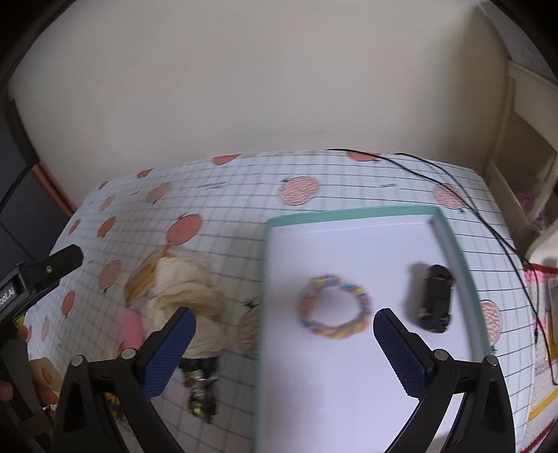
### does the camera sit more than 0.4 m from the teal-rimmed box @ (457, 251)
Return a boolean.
false

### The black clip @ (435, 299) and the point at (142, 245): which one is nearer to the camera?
The black clip @ (435, 299), it seems.

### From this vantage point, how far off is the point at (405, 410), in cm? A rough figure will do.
Approximately 13 cm.

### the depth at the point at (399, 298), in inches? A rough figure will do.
8 in.

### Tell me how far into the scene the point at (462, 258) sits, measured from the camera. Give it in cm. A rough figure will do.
18 cm or so.

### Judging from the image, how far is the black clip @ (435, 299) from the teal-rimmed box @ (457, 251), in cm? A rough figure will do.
About 8 cm.

